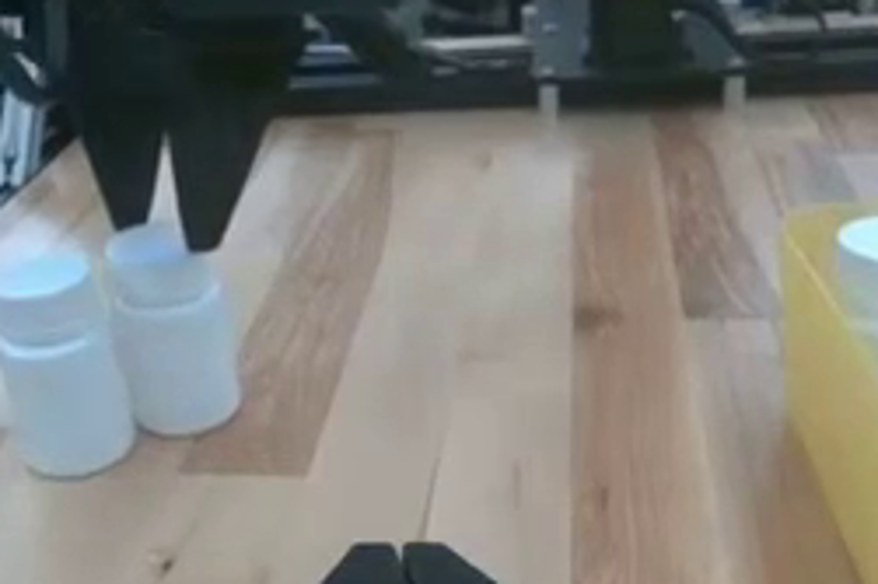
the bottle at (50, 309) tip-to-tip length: 7.6 cm.
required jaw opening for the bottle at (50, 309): 3.7 cm.
